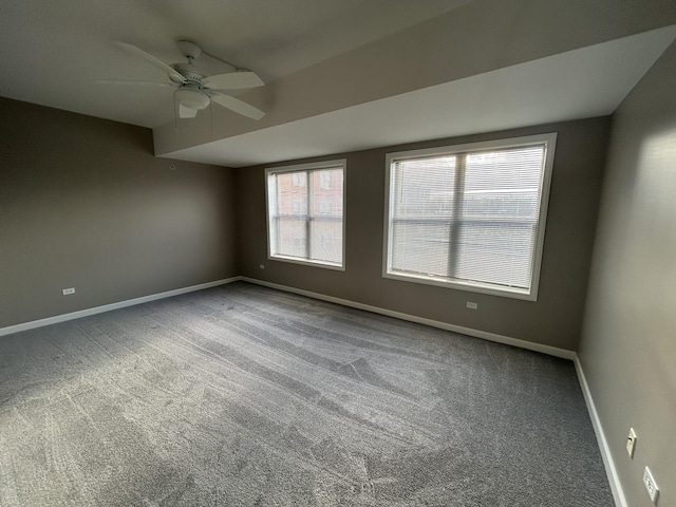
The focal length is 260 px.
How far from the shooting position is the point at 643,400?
128 cm

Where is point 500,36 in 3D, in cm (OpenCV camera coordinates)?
(98, -131, 157)

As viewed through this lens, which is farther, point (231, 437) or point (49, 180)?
point (49, 180)

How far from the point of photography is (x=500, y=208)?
2932 mm

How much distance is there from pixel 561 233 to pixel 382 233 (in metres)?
1.95

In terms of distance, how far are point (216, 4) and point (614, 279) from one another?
3.29 m

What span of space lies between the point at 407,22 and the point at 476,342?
3.13m

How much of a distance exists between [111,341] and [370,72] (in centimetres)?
393

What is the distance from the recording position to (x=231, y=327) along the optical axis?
341 centimetres

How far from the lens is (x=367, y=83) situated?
2.06m

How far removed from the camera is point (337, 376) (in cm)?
244

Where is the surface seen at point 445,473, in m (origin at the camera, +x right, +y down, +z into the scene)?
(0.62, 1.28, 1.52)

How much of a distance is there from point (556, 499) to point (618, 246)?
1.66 metres

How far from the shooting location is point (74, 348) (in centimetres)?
290

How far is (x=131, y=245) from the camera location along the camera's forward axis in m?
4.18

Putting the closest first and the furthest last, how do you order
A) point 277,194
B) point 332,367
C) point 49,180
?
1. point 332,367
2. point 49,180
3. point 277,194

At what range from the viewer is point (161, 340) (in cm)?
308

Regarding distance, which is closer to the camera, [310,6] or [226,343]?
[310,6]

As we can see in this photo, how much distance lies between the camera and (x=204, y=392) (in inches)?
86.5

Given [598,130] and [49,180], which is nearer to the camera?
[598,130]

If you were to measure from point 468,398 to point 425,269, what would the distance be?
1685mm

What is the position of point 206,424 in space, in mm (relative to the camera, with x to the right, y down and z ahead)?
(-942, 1222, 1869)

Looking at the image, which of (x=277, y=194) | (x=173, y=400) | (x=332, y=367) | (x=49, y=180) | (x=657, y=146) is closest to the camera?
(x=657, y=146)
